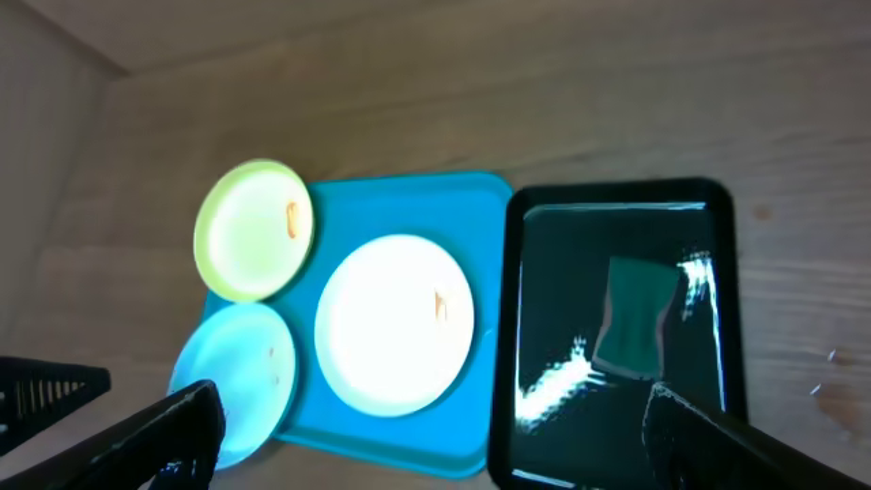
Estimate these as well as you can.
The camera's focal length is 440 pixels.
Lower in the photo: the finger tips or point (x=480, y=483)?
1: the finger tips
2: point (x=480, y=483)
2
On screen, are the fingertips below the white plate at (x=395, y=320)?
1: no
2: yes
2
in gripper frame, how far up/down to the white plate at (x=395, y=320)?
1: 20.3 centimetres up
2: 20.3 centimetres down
2
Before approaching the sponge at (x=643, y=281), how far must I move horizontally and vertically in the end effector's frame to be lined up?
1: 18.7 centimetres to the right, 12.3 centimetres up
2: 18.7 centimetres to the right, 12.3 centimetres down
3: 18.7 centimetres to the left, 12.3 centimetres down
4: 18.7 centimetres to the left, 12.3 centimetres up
2
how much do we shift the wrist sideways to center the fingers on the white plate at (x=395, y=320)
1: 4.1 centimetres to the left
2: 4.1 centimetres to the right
1
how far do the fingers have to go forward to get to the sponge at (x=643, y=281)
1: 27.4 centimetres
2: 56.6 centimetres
1
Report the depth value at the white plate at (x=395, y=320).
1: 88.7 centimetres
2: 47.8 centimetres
2
